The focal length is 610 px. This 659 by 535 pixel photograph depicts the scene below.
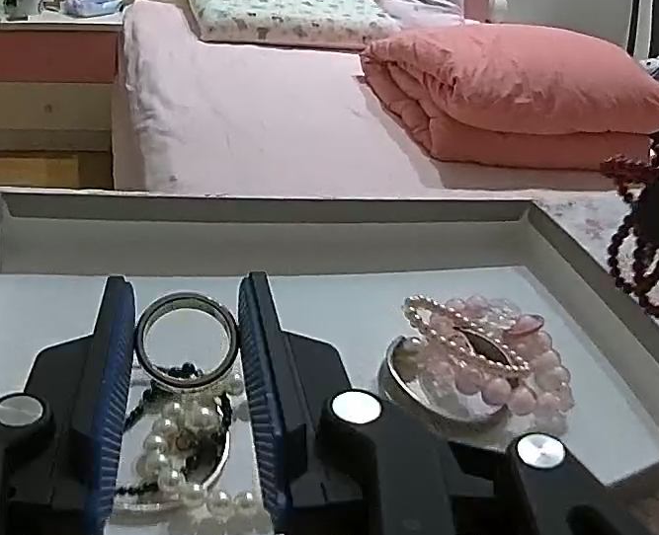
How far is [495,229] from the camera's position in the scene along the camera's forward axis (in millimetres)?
386

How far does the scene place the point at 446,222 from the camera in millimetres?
374

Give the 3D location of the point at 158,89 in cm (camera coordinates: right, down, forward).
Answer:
(-39.2, -41.1, 133.0)

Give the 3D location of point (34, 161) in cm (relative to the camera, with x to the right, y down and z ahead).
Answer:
(-95.5, -32.8, 179.5)

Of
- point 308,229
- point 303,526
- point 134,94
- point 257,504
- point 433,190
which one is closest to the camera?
point 303,526

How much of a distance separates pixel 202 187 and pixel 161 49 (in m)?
0.740

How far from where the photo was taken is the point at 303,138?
4.108 ft

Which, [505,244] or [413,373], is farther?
[505,244]

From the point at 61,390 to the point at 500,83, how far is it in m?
1.252

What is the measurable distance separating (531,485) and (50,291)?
25.8 cm

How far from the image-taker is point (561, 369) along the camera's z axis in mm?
284

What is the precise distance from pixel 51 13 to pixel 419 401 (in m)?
1.852

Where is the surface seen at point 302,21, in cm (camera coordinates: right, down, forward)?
(-6.4, -73.7, 173.6)

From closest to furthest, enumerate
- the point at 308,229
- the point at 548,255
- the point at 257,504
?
the point at 257,504
the point at 308,229
the point at 548,255

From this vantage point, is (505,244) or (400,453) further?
(505,244)

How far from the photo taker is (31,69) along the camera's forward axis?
167.0 cm

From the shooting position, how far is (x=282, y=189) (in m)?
1.065

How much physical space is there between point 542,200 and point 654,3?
2460mm

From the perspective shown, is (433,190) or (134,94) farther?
(134,94)

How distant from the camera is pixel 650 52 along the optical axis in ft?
7.816

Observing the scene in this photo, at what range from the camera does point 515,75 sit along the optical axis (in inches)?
48.21

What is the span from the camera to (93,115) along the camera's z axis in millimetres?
1825

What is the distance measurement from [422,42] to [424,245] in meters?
1.115
